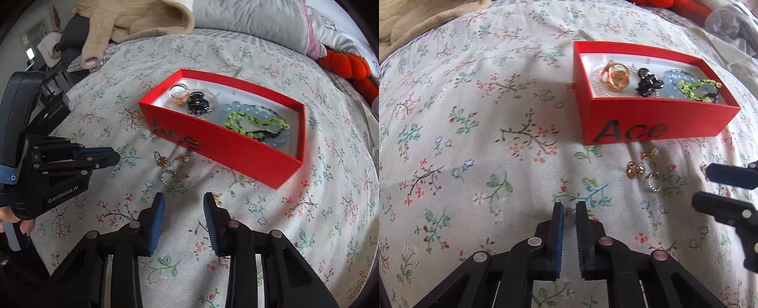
Query: how much further is the spot at (x=309, y=142) than the spot at (x=180, y=210) from the cam
Answer in a sentence.
Result: Measured from the camera, the spot at (x=309, y=142) sits behind the spot at (x=180, y=210) by 2.3cm.
Query: distance from camera to the red box at pixel (x=220, y=145)? Answer in a sentence.
Result: Seen from the camera, the red box at pixel (x=220, y=145) lies at a depth of 13.7cm.
Query: Could you estimate how far the spot at (x=70, y=116) is from the camera? Answer in a sentence.
Result: The spot at (x=70, y=116) appears at a camera distance of 26.6cm.
Query: Depth of the spot at (x=296, y=232) from the viewer? Answer in a sentence.
Result: From where the picture was taken, the spot at (x=296, y=232) is about 10.8cm away.
Query: Is it the case that the spot at (x=112, y=118) is closer to the camera than the spot at (x=137, y=57)? Return a boolean.
Result: True
Query: how far away is the spot at (x=195, y=223) from the camera in this shot
Answer in a sentence.
Result: From where the picture was taken, the spot at (x=195, y=223) is about 12.8cm away.
Query: dist the red box at pixel (x=220, y=145) to the spot at (x=296, y=232)? Answer in a sentence.
Result: The actual distance between the red box at pixel (x=220, y=145) and the spot at (x=296, y=232) is close to 12.9cm.
Query: How far is the spot at (x=195, y=223) from the spot at (x=309, y=142)? Answer in a sentence.
Result: The vector from the spot at (x=195, y=223) to the spot at (x=309, y=142) has a length of 20.1cm.
